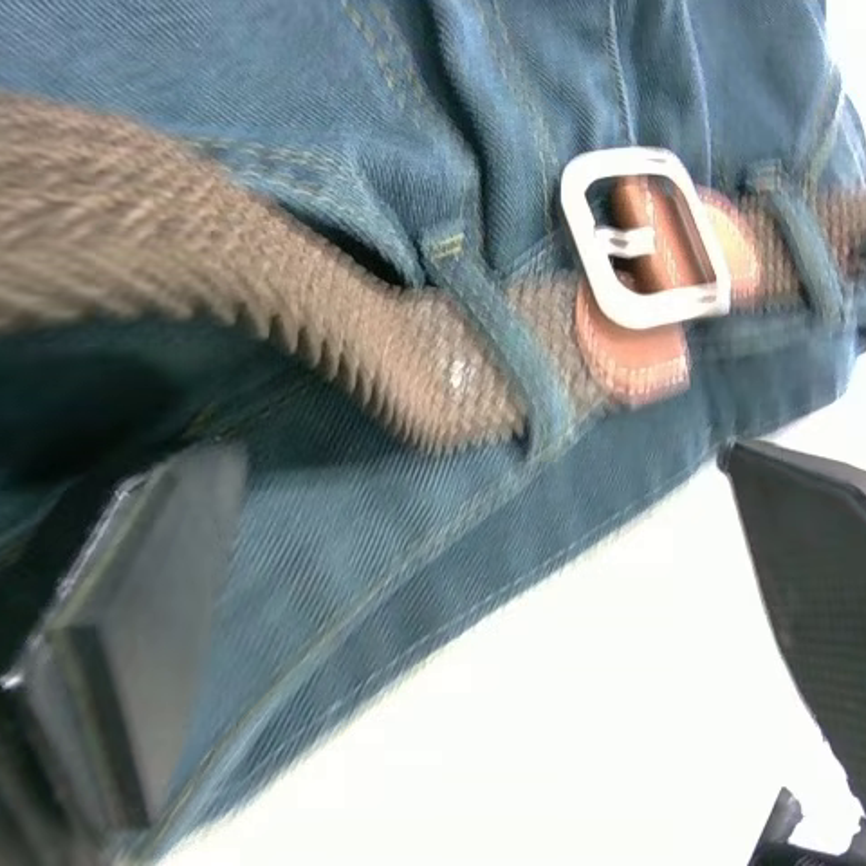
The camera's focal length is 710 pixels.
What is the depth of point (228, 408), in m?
0.10
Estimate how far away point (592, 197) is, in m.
0.16
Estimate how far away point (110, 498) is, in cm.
6.8
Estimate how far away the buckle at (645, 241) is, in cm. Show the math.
Real size ~ 4.1 cm
Endpoints: (610, 150), (676, 322)
Size in pixels = sqrt((676 - 610)**2 + (322 - 150)**2) = 184 px
Depth = focal length * real size / size in pixels = 710 * 4.1 / 184 = 15.8 cm
